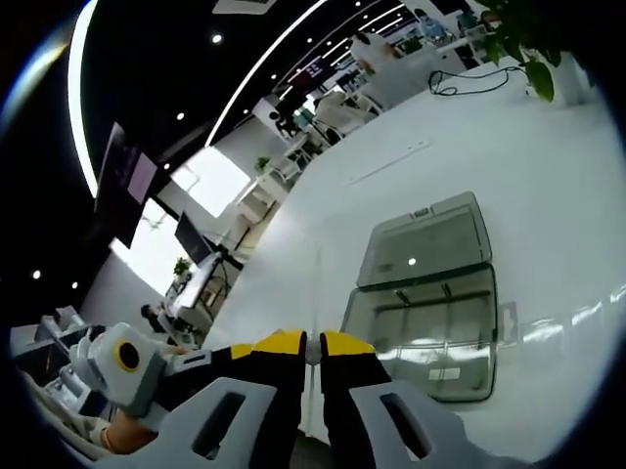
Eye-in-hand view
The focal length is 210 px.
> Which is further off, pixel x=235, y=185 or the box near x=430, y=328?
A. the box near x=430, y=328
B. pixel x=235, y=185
B
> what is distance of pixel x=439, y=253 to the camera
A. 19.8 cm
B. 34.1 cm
A
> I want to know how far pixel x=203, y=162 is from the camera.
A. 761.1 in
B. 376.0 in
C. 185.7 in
C
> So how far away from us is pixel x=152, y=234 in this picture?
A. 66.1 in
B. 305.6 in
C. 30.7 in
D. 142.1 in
D
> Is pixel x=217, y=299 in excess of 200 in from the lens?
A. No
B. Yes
A
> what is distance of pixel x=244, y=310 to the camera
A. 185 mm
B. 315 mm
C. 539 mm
C
